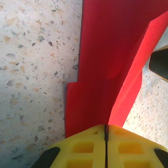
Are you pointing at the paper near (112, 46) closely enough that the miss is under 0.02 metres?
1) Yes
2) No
2) No

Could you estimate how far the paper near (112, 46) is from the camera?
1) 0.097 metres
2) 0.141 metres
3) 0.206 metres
1) 0.097 metres

